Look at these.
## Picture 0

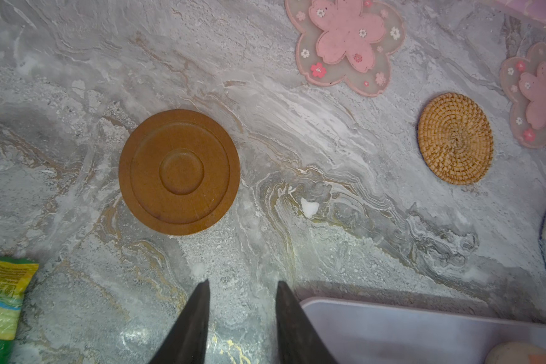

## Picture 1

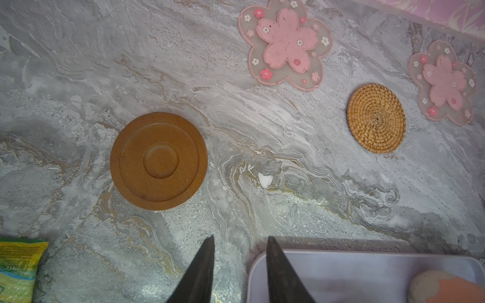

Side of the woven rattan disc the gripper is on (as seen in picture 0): left
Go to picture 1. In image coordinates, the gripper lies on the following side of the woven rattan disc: left.
